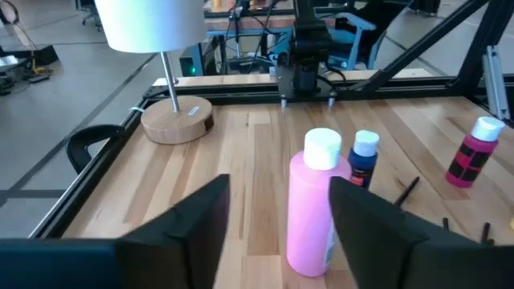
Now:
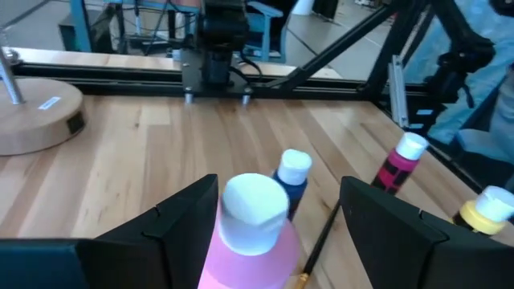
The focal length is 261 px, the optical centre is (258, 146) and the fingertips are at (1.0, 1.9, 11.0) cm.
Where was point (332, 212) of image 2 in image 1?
[407, 188]
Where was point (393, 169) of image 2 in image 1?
[469, 152]
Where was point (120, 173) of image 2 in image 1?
[238, 155]
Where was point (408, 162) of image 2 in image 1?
[485, 144]
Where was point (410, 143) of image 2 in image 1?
[485, 125]
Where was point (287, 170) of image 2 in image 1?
[359, 144]
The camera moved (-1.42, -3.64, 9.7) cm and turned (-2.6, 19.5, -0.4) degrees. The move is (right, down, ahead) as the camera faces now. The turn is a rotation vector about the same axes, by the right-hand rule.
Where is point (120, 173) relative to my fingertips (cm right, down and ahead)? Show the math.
In image 1: (238, 155)
Lens distortion: small
Corrected for the turn = (238, 155) rotated by (2.6, -19.5, 0.4) degrees = (142, 143)
Disparity in y = 143 - 173 = -30 px
Pixels from centre = 143 - 146 = -3 px
Depth = (focal length · move down - pixels from centre · move ahead) / disparity = (261 · (-3.64) - (-3) · 9.7) / (-30) = (-950.04 - (-29.1)) / (-30) = -920.94 / (-30) = 30.7 cm
Right of the camera ≈ -16.4 cm
Down from the camera ≈ 3.2 cm
Offset = (right, down, depth) - fingertips = (-16.4, 3.2, 30.7) - (1.0, 1.9, 11.0) = (-17.4, 1.3, 19.7) cm
Between the fingers? no
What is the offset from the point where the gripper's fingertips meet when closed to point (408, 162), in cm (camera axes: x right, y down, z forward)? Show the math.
In image 1: (485, 144)
Lens distortion: small
Corrected for the turn = (485, 144) rotated by (2.6, -19.5, 0.4) degrees = (361, 135)
Disparity in x = 361 - 408 = -47 px
Pixels from centre = 361 - 258 = 103 px
Depth = (focal length · move right - pixels from centre · move ahead) / disparity = (261 · (-1.42) - 103 · 9.7) / (-47) = (-370.62 - 999.1) / (-47) = -1369.72 / (-47) = 29.1 cm
Right of the camera ≈ 16.9 cm
Down from the camera ≈ 1.8 cm
Offset = (right, down, depth) - fingertips = (16.9, 1.8, 29.1) - (1.0, 1.9, 11.0) = (15.9, -0.1, 18.1) cm
Between the fingers? no
